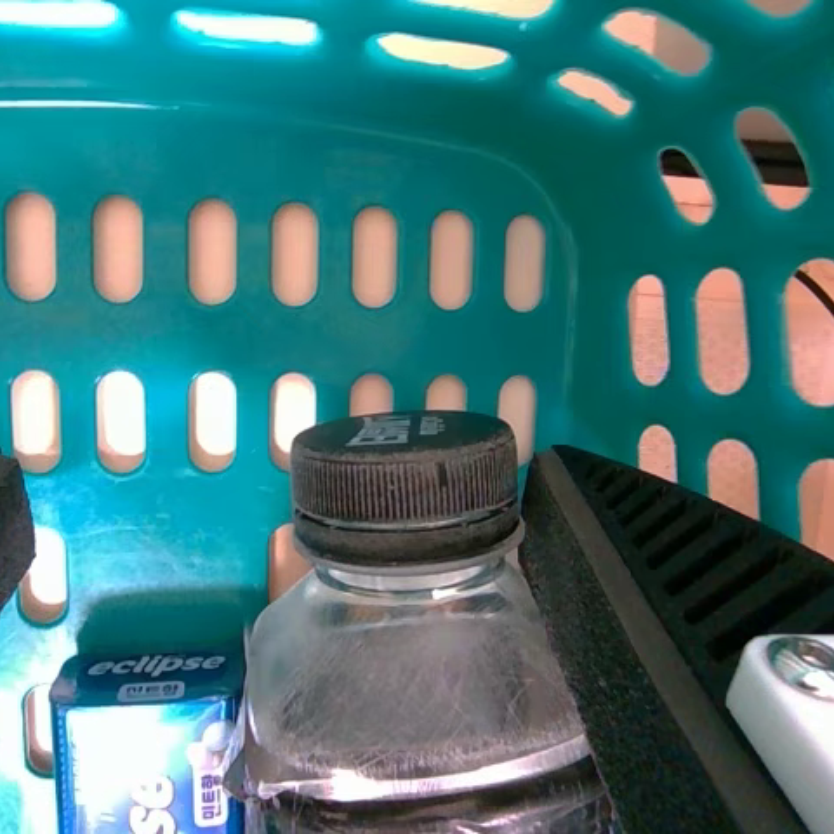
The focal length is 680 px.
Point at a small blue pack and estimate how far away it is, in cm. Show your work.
Pixel: (143, 721)
Endpoints: (54, 741), (230, 741)
Span in the image = 230 - 54 = 176 px
Physical span ≈ 3.5 cm
Distance = focal length * physical span / span in the image = 680 * 3.5 / 176 = 13.5 cm
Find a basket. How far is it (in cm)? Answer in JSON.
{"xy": [405, 204], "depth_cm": 15.3}
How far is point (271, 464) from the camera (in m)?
0.155
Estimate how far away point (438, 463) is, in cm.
10.6
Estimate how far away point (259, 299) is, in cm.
15.1
